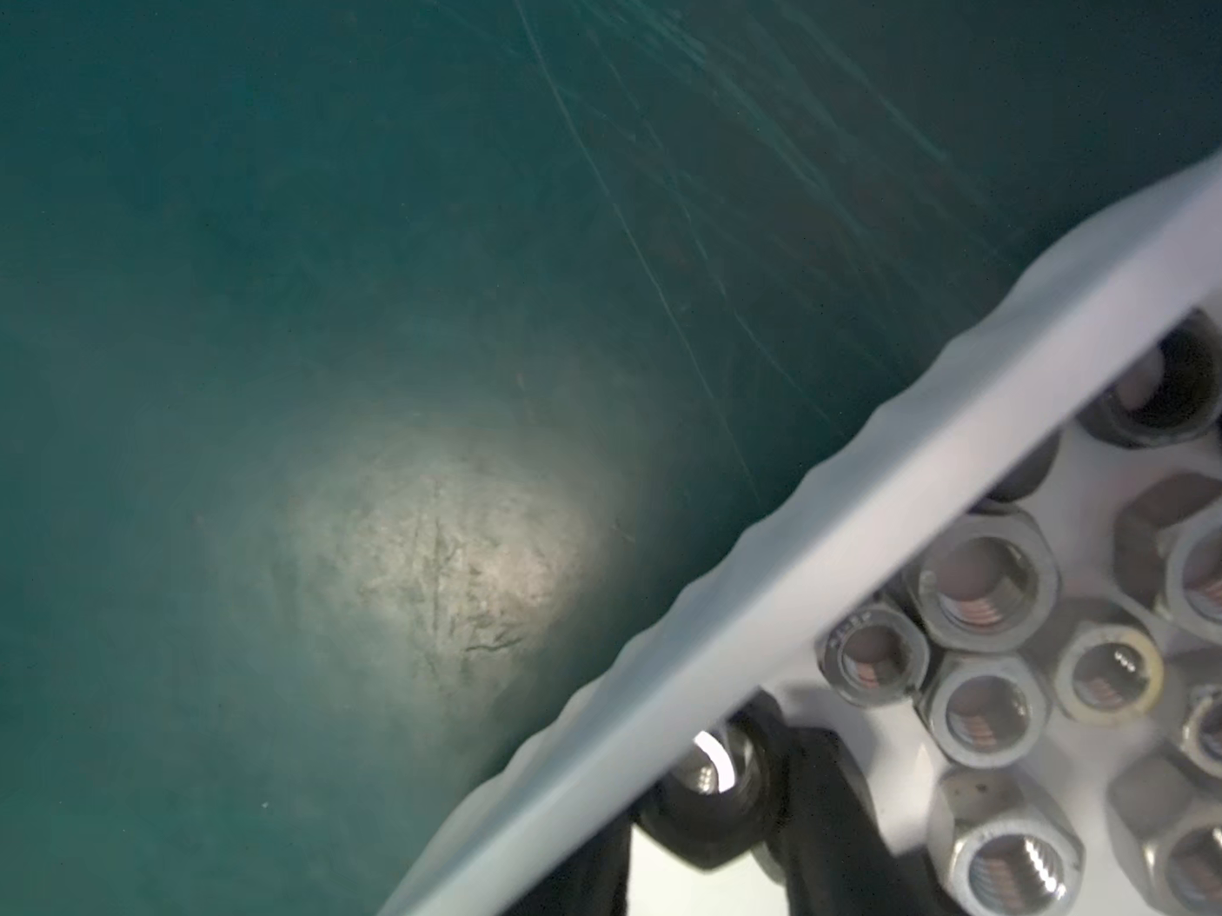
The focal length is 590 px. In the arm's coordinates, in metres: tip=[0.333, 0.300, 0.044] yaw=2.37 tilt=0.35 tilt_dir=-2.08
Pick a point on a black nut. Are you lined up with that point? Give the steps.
Black nut: at (704, 797)
Spot straight below the gripper: (717, 800)
Error right in the picture ≈ -0.001 m
Error up in the picture ≈ 0.004 m
Picture right, in the arm's axes = (cos(yaw), sin(yaw)) = (cos(2.37), sin(2.37)) = (-0.717, 0.697)
Picture up, in the arm's axes = (-sin(yaw), cos(yaw)) = (-0.697, -0.717)
Move = error right × picture right + error up × picture up = -0.001 × (-0.717, 0.697) + 0.004 × (-0.697, -0.717) = (-0.002, -0.004) m
New position = tip + move = (0.333, 0.300) + (-0.002, -0.004) = (0.331, 0.296) m
Distance to move = √((-0.002)² + (-0.004)²) = 0.004 m
Lined up (within 0.02 m)? 0.004 < 0.02, so yes
